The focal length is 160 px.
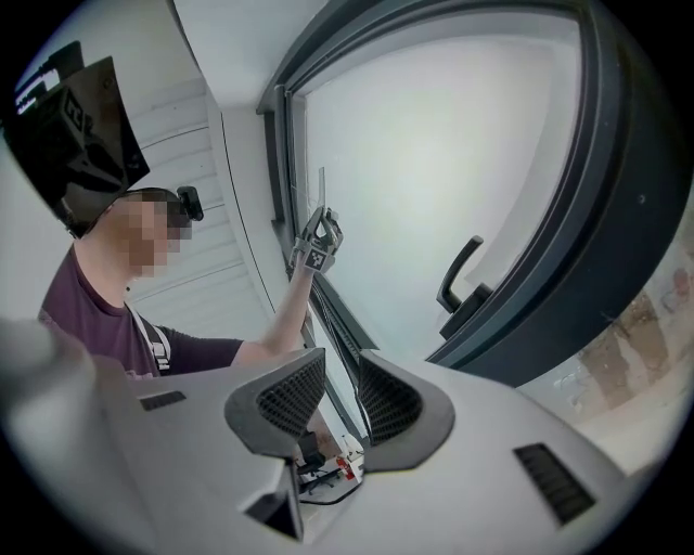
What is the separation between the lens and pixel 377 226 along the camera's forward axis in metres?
0.397

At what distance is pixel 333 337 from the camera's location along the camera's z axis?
0.611 m

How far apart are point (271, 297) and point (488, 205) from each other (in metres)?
2.119

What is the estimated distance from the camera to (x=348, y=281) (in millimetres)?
620

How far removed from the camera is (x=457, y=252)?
245 millimetres

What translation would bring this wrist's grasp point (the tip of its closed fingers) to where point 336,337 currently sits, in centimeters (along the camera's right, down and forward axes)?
(-2.9, 21.0, 50.5)

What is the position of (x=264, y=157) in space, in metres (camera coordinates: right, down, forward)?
(-0.606, -0.835, 1.004)

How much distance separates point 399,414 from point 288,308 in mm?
363

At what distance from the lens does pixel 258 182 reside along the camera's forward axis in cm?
110.4

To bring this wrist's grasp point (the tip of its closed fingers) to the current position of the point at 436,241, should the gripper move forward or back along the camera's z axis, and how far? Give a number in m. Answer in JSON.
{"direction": "forward", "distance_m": 0.168}

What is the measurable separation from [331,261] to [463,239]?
287 mm

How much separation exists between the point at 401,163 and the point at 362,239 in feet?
0.765

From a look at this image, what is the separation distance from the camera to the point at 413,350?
40.5 cm

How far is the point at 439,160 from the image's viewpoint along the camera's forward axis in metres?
0.215

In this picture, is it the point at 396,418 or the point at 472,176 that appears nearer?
the point at 396,418

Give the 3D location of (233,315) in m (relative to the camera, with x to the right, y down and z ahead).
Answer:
(-1.502, 0.614, 1.912)

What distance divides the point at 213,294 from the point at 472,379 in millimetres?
2252

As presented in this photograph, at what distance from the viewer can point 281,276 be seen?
1.778m

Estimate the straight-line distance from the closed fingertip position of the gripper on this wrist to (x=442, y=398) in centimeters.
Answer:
7.3

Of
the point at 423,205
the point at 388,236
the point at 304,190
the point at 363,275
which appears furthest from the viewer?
the point at 304,190

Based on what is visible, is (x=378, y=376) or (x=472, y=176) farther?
(x=472, y=176)

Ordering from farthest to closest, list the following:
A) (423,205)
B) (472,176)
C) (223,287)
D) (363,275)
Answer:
(223,287)
(363,275)
(423,205)
(472,176)

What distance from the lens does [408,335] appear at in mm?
412

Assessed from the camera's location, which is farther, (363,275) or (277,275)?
(277,275)

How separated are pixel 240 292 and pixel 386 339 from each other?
6.280 ft

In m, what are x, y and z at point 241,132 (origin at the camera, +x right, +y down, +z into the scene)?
(-0.726, -0.955, 0.823)

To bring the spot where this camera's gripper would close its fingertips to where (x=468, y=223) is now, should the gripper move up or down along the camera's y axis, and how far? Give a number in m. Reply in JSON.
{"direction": "up", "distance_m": 0.124}
